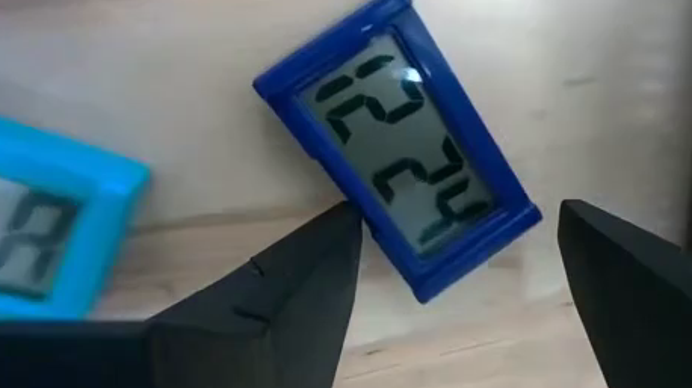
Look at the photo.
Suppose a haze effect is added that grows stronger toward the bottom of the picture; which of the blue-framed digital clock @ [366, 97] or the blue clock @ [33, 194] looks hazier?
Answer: the blue clock
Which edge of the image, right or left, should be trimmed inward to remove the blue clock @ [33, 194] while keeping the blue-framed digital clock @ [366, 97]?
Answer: left
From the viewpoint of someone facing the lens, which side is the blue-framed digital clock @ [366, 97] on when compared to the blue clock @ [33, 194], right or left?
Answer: left
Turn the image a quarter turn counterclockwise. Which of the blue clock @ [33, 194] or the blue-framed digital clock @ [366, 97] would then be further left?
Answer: the blue-framed digital clock
